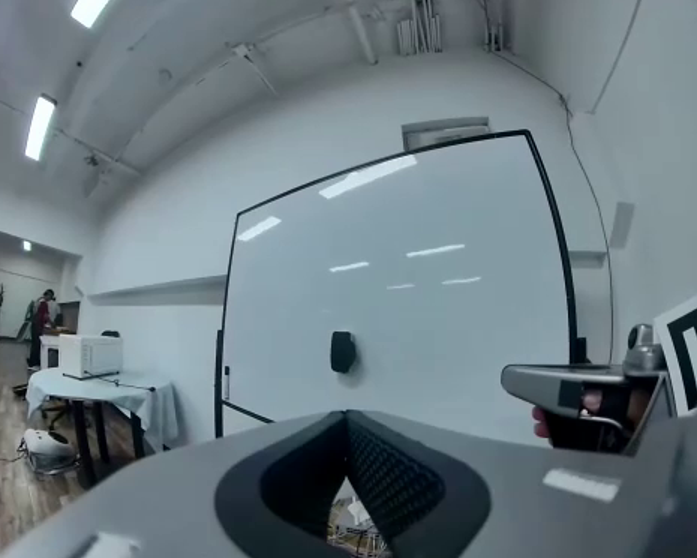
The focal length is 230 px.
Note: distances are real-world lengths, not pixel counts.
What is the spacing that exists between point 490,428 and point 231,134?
2440 millimetres

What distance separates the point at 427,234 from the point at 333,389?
519 mm

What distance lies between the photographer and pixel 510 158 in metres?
0.530

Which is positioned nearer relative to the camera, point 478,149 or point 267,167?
point 478,149

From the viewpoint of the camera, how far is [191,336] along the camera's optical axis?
4.731ft

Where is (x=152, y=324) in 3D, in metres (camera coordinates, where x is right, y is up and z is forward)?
(-1.807, -0.380, 1.663)

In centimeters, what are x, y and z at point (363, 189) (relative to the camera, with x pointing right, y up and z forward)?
(4.9, 29.7, 73.3)

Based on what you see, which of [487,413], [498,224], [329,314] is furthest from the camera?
[329,314]

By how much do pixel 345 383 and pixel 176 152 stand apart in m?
2.981

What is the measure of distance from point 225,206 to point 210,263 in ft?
1.341

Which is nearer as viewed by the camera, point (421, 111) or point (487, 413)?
point (487, 413)

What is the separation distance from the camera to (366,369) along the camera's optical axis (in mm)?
589

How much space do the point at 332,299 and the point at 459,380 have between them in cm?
42.4

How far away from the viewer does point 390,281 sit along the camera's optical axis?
0.617 m

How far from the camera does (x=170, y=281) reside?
4.750 feet

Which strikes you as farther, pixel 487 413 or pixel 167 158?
pixel 167 158

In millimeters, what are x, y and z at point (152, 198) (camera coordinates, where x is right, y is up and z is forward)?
(-2111, 921, 1957)

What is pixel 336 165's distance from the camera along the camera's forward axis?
1.202 metres

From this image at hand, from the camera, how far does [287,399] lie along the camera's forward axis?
69.0 cm

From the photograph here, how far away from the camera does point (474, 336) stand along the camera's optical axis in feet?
1.592

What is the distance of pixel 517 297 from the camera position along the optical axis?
45.8 cm

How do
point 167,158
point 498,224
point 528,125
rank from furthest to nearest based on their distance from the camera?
point 167,158, point 528,125, point 498,224

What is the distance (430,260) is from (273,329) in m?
0.579
